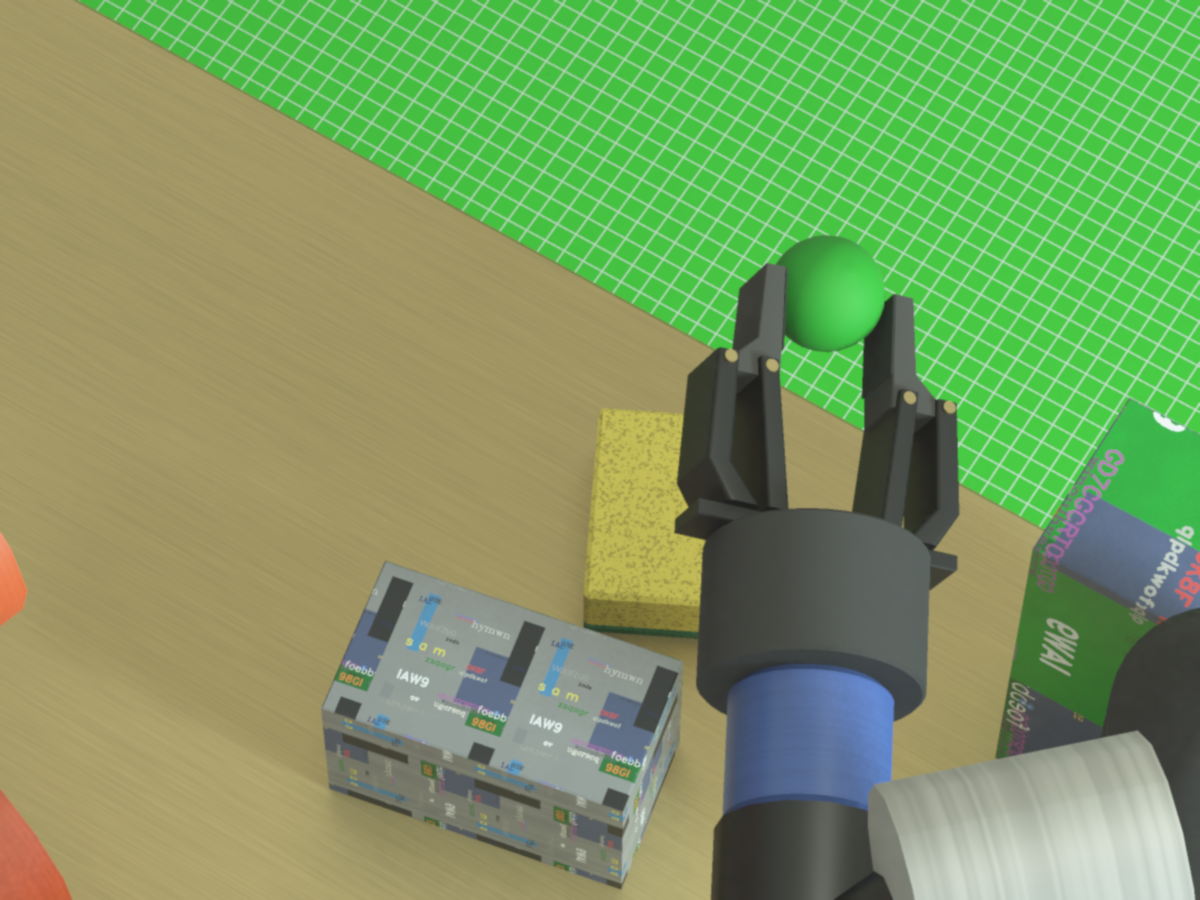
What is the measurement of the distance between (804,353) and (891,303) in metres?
1.11

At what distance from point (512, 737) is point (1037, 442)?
2.941 feet

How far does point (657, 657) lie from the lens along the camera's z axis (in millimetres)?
2020

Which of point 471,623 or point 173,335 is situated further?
point 173,335

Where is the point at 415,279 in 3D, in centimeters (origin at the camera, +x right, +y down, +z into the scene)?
(-7.7, -7.2, 218.7)

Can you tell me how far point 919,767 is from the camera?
2.09 meters

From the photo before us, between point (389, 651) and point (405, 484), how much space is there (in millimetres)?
138

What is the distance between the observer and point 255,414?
7.078 feet

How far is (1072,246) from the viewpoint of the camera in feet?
9.54

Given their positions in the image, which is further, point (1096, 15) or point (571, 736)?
point (1096, 15)

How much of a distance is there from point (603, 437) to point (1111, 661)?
0.858 feet

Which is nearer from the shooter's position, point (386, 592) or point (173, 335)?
point (386, 592)

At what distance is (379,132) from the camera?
9.638 feet

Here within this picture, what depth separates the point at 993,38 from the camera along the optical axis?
9.738 feet

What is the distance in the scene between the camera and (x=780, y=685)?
1.68 meters

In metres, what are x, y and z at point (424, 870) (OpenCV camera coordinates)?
(-0.070, 0.167, 2.065)

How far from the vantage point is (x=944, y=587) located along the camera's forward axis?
83.57 inches
